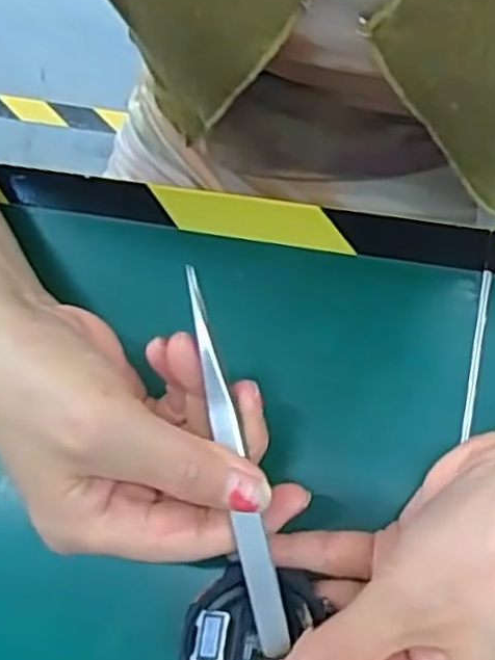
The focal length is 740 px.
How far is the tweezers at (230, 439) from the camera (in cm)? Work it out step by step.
Edges: (187, 271), (279, 658)
Actual span parallel to the image plane ≈ 13.0 cm
Span in the image = sqrt((279 - 187)^2 + (658 - 271)^2) = 398 px
Depth = focal length * actual span / span in the image = 740 * 13.0 / 398 = 24.2 cm
